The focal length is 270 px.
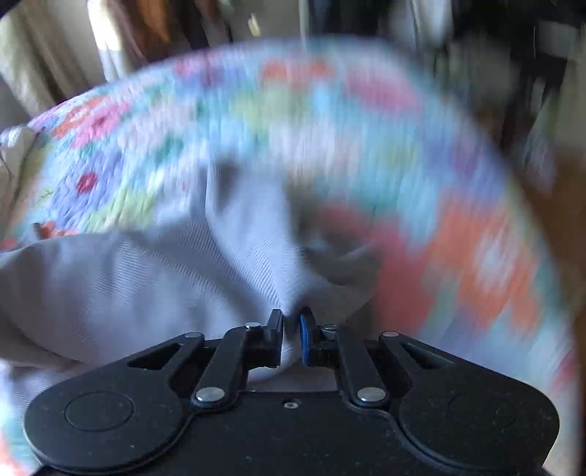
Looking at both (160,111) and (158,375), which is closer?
(158,375)

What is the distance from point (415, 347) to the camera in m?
0.08

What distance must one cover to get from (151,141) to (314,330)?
16.89 inches

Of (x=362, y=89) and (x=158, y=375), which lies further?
(x=362, y=89)

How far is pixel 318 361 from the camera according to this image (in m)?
0.09

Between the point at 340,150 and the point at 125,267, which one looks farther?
the point at 340,150

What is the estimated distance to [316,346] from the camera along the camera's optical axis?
9.3 centimetres

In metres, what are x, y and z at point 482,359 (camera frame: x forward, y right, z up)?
(0.204, 0.188, -0.102)

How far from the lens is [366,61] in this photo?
20.17 inches

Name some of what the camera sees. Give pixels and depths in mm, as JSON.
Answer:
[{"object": "quilt", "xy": [330, 121], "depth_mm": 374}]

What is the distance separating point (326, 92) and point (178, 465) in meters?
0.51

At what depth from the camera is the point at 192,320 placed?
0.17 m

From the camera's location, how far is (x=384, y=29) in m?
0.73

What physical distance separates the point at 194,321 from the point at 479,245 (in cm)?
30.1

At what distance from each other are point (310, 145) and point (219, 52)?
1.707 feet

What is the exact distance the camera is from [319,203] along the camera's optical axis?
29.6 cm

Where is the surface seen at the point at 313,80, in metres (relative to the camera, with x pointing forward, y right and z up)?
(0.453, 0.046, 0.338)

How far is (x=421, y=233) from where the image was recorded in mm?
271
